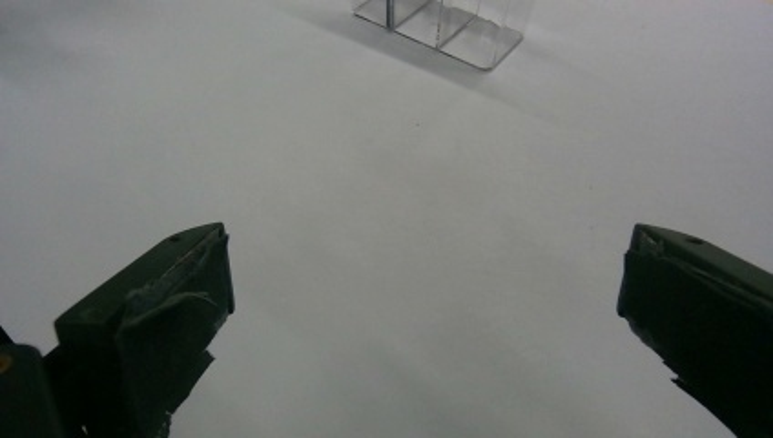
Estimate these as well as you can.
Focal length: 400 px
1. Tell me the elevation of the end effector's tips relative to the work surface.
about 80 mm
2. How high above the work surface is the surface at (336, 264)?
about 0 mm
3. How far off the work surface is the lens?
about 178 mm
